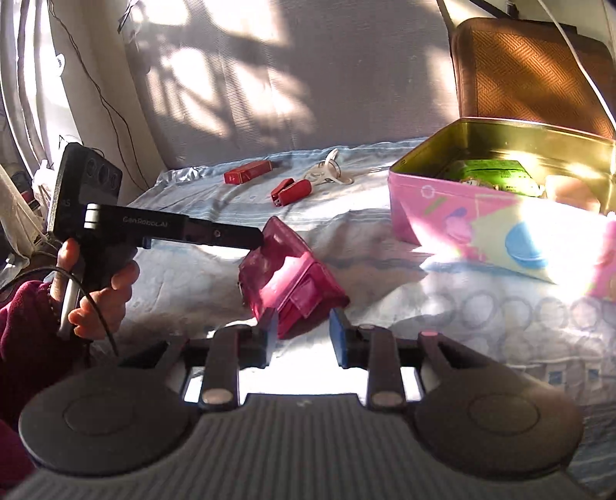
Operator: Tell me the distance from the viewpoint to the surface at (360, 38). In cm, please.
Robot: That's 40.7 cm.
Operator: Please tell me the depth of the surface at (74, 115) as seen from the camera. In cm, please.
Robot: Depth: 59.0 cm.
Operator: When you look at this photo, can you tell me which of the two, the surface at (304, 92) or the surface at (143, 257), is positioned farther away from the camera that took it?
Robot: The more distant is the surface at (304, 92).
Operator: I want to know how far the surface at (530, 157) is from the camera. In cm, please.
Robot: Looks like 35.0 cm.
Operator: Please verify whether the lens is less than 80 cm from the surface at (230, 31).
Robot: Yes
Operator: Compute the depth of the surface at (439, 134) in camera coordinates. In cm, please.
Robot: The camera is 34.2 cm from the surface at (439, 134).
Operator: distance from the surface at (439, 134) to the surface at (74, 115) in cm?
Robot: That's roughly 93.0 cm.
